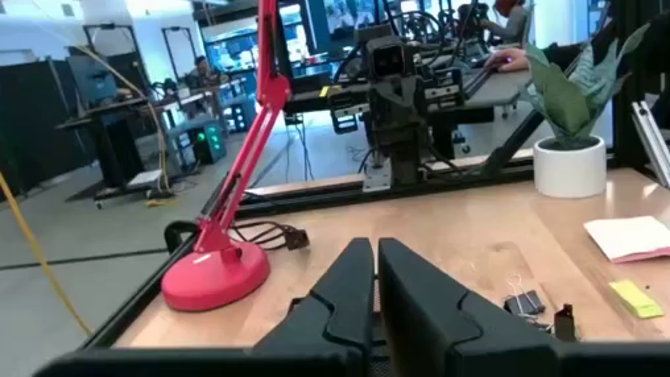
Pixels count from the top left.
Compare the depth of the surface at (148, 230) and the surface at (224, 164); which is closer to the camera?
surface at (148, 230)
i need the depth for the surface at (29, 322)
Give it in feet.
7.4
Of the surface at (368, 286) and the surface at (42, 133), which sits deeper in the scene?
surface at (42, 133)
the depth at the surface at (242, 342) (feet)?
1.5
